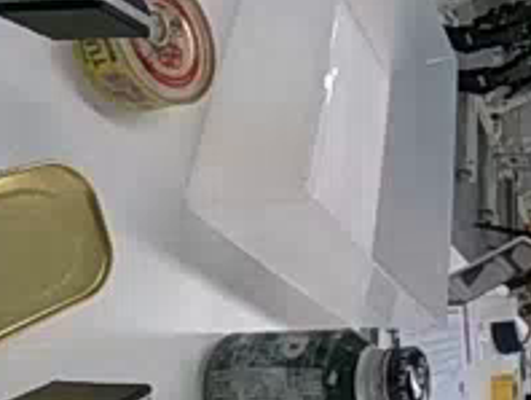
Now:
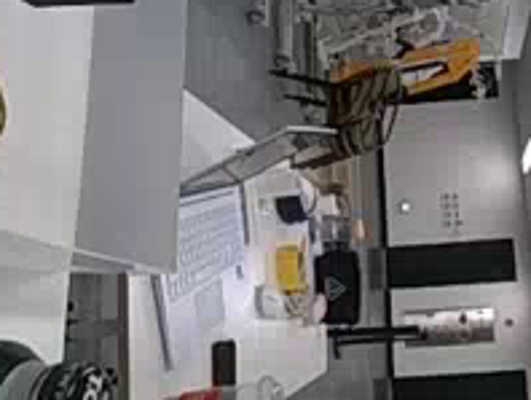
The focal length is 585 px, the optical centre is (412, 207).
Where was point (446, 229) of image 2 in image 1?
out of view
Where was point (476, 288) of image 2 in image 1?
out of view
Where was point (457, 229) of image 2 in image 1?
out of view
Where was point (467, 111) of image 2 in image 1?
out of view
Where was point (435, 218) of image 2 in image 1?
out of view
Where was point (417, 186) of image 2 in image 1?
out of view
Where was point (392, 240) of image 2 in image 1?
out of view
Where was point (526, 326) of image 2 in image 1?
out of view
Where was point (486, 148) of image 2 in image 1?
out of view
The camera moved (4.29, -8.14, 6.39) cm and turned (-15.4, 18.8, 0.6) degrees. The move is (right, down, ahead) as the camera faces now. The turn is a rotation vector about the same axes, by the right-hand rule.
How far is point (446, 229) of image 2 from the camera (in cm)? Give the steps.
Match in image 1: out of view, so can't triangulate
Depth by eye ≈ 849.0 cm
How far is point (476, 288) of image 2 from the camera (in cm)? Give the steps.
Match in image 1: out of view, so can't triangulate
Depth by eye ≈ 835.5 cm
